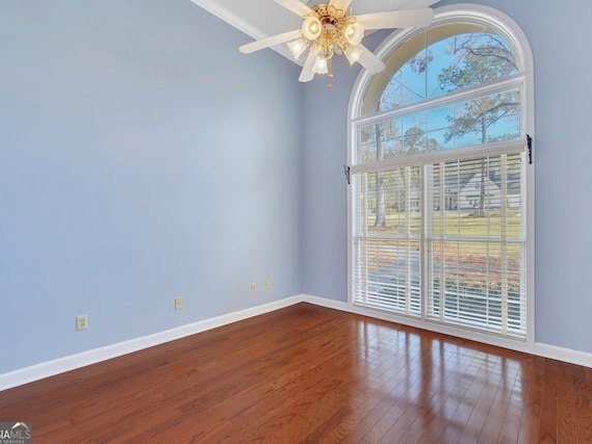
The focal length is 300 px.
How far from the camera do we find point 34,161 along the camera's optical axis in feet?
7.39

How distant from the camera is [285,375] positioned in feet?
7.60

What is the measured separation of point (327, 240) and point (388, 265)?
0.92 m

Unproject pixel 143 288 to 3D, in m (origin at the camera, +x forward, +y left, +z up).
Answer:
(2.82, 1.43, -0.62)

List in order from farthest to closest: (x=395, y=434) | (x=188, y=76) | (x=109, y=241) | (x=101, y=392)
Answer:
(x=188, y=76) > (x=109, y=241) > (x=101, y=392) > (x=395, y=434)

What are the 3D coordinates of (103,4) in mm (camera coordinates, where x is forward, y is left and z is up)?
(2557, 1626, 1837)

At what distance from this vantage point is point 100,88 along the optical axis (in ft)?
8.34

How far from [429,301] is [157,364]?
271cm

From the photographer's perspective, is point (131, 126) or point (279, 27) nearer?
point (131, 126)

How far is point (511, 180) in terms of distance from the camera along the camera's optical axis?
8.94ft

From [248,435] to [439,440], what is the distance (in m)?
1.04

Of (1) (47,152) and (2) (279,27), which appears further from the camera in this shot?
(2) (279,27)

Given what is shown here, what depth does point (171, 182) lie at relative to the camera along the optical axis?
300cm

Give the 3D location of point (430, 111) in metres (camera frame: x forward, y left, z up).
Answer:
(3.29, -1.47, 1.21)

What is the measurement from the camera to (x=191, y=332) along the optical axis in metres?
3.16

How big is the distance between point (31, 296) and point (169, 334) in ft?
3.83

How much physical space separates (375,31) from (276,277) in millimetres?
3293

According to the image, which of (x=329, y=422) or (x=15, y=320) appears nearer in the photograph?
(x=329, y=422)

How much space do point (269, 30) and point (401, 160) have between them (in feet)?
7.24

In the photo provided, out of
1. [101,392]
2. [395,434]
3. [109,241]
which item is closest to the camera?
[395,434]

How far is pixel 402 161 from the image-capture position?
11.2 feet

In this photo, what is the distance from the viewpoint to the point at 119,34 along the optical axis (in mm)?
2650

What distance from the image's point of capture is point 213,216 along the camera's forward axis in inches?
132
